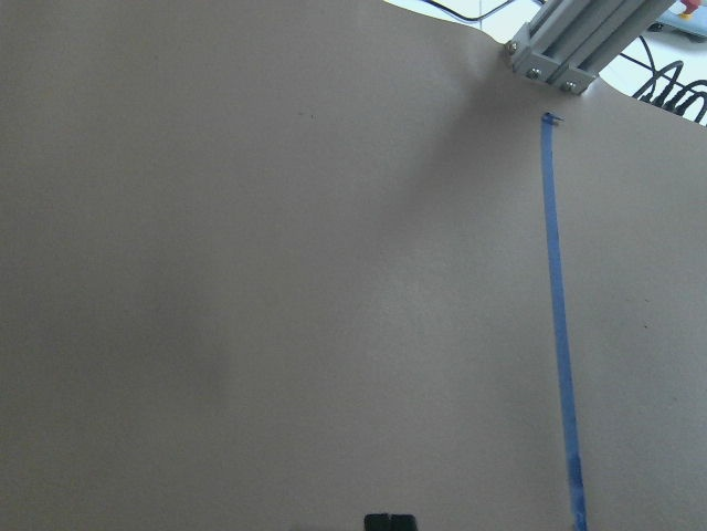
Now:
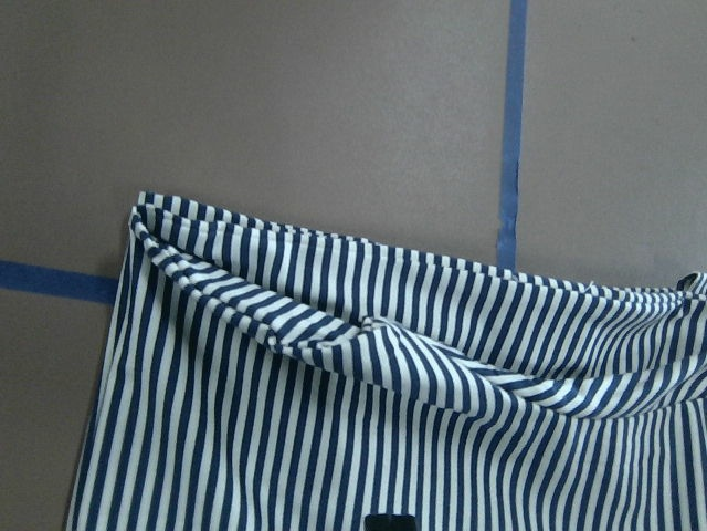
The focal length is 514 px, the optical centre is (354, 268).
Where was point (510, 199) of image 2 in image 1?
[575, 492]
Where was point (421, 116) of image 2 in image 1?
[499, 426]
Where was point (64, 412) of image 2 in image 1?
out of view
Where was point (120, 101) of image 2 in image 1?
[272, 451]
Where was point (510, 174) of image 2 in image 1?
[572, 468]
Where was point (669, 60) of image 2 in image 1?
[674, 342]
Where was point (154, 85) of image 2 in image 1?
[296, 432]
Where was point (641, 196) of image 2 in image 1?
[672, 470]
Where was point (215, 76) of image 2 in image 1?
[342, 416]
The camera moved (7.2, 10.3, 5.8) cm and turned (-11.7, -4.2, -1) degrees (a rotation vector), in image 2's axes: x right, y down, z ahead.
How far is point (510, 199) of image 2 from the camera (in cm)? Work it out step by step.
In image 1: (575, 492)
Lens distortion: small
Without the rotation = (575, 492) rotated by (11.7, 4.2, 1) degrees = (602, 385)
Parallax in y = 385 - 199 = 186 px
Pixels from centre = 385 - 268 = 117 px
Depth = (focal length * move down - pixels from centre * move ahead) / parallax = (514 * 10.3 - 117 * 5.8) / 186 = (5294.2 - 678.6) / 186 = 4615.6 / 186 = 24.8 cm
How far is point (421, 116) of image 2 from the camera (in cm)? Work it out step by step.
In image 1: (499, 426)
Lens distortion: small
Without the rotation = (499, 426) rotated by (11.7, 4.2, 1) degrees = (532, 321)
Parallax in y = 321 - 116 = 205 px
Pixels from centre = 321 - 268 = 53 px
Depth = (focal length * move down - pixels from centre * move ahead) / parallax = (514 * 10.3 - 53 * 5.8) / 205 = (5294.2 - 307.4) / 205 = 4986.8 / 205 = 24.3 cm
